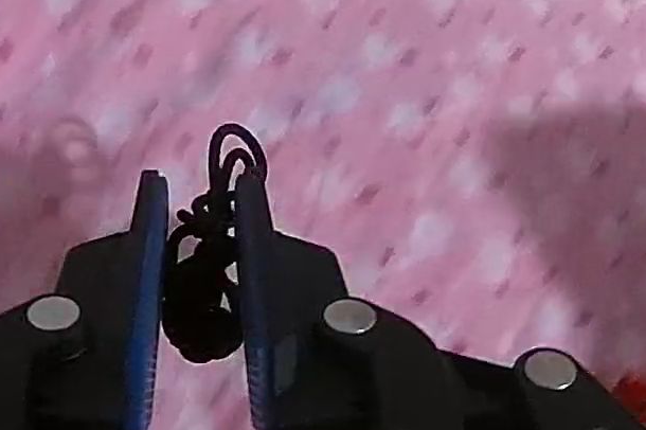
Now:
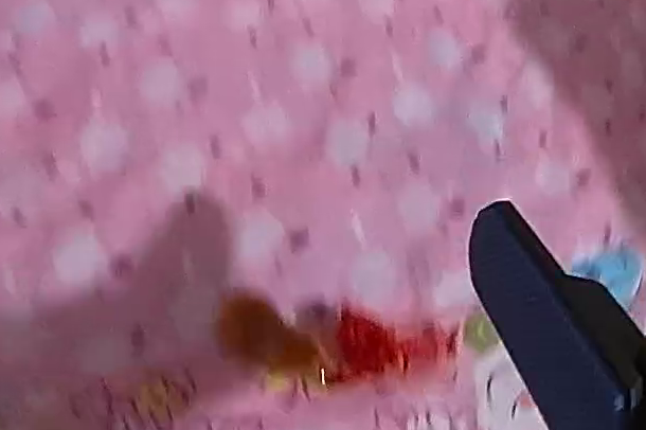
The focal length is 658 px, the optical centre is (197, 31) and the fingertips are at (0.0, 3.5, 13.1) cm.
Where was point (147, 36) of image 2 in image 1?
[446, 125]
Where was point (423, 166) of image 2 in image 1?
out of view
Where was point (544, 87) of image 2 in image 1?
out of view
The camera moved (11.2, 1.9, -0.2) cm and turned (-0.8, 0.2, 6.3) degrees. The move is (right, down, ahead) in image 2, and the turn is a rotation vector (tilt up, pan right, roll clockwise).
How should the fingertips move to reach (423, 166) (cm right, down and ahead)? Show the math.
In image 1: out of view, so can't triangulate
Depth ~ 20.0 cm
Right of the camera ~ 7.3 cm
Down from the camera ~ 4.4 cm
Offset = (right, down, depth) - fingertips = (7.3, 4.4, 20.0) - (0.0, 3.5, 13.1) = (7.3, 0.9, 6.9) cm
Between the fingers? no
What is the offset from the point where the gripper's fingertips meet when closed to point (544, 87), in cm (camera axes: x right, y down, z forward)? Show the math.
In image 1: out of view, so can't triangulate
Depth ~ 21.9 cm
Right of the camera ~ 12.9 cm
Down from the camera ~ 2.1 cm
Offset = (right, down, depth) - fingertips = (12.9, 2.1, 21.9) - (0.0, 3.5, 13.1) = (12.9, -1.4, 8.8) cm
Between the fingers? no
